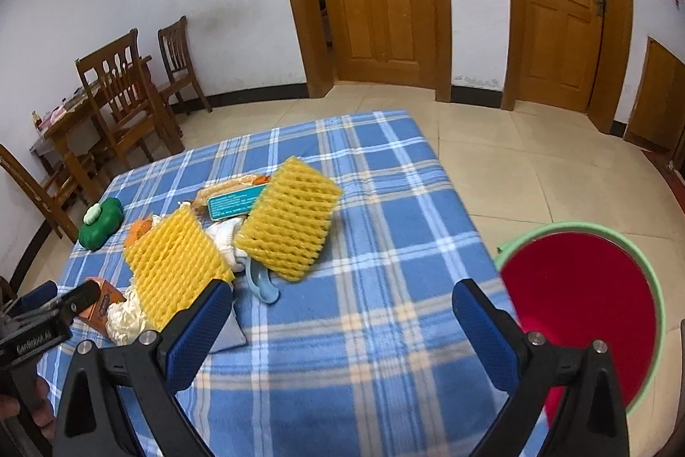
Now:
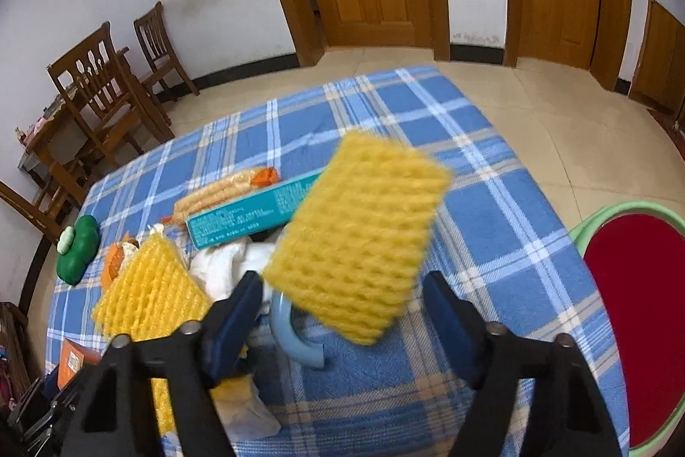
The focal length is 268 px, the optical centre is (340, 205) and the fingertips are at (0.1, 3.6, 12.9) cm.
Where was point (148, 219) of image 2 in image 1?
[170, 205]
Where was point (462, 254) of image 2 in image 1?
[386, 240]
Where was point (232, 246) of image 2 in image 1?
[234, 219]
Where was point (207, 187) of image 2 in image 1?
[221, 183]
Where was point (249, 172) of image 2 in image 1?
[252, 176]
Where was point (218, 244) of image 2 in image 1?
[226, 217]
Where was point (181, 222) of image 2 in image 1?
[201, 205]
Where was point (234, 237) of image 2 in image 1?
[237, 213]
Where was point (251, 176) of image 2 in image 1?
[253, 179]
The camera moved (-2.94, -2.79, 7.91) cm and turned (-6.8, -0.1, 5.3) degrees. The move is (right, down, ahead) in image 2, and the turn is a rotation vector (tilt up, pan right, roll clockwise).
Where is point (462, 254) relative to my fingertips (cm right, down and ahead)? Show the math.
Same point in image 1: (386, 240)
Lens distortion: too large to triangulate
Depth by eye ≈ 13.9 cm
Right of the camera ≈ 6.9 cm
Down from the camera ≈ 2.8 cm
Offset = (right, down, depth) − fingertips = (6.9, 2.8, 13.9) − (0.1, 3.6, 12.9) = (6.8, -0.8, 1.0) cm
Would closing now pinch that exact spot? no
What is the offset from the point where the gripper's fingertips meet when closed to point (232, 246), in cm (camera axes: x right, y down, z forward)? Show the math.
Same point in image 1: (234, 219)
Lens distortion: small
Corrected for the turn = (234, 219) rotated by (6.8, 0.1, -5.3) degrees = (235, 197)
Shift in y = 197 − 246 = -49 px
Pixels from centre = 197 − 205 = -8 px
Depth = (focal length × move down − pixels from centre × move ahead) ÷ shift = (268 × (-2.79) − (-8) × 7.91) ÷ (-49) = (-747.72 − (-63.28)) ÷ (-49) = -684.44 ÷ (-49) = 14.0 cm
Right of the camera ≈ -6.1 cm
Down from the camera ≈ 2.3 cm
Offset = (right, down, depth) − fingertips = (-6.1, 2.3, 14.0) − (0.1, 3.6, 12.9) = (-6.2, -1.3, 1.1) cm
Would closing now pinch that exact spot? no
